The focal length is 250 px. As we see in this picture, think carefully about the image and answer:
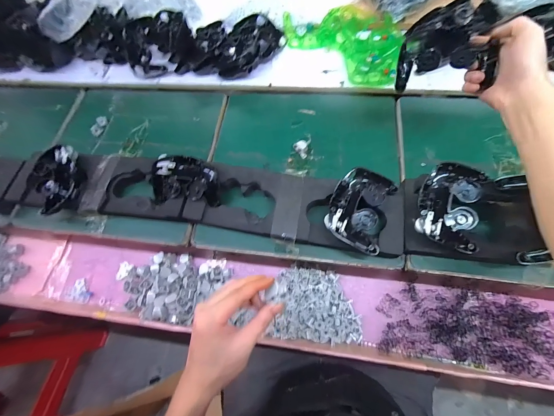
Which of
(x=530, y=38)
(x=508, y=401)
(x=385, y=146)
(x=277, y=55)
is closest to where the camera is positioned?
(x=530, y=38)

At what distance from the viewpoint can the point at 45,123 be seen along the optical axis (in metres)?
0.868

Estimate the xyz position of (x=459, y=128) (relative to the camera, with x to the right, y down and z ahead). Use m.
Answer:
(0.399, -0.173, 0.546)

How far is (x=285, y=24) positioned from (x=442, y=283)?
733mm

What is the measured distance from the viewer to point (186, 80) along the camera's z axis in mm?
657

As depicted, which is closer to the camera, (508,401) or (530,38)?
(530,38)

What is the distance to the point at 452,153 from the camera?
0.547m

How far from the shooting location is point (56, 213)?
1.729ft

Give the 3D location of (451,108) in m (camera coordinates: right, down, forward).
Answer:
(0.394, -0.223, 0.562)

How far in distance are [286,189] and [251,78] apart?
1.133ft

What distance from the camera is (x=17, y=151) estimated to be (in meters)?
0.687

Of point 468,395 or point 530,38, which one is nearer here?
point 530,38

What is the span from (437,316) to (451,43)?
1.547 ft

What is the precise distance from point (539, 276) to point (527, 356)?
15.1 cm

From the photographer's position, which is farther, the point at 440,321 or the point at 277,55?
the point at 277,55

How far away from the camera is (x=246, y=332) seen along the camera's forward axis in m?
0.289

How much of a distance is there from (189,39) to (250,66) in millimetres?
167

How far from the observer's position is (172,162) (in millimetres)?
475

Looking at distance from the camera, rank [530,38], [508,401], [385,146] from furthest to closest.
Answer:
[508,401], [385,146], [530,38]

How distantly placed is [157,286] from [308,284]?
312mm

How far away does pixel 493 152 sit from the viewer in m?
0.499

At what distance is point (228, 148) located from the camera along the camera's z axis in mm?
546

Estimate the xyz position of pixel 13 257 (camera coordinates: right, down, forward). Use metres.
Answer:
(-0.623, 0.117, 0.589)
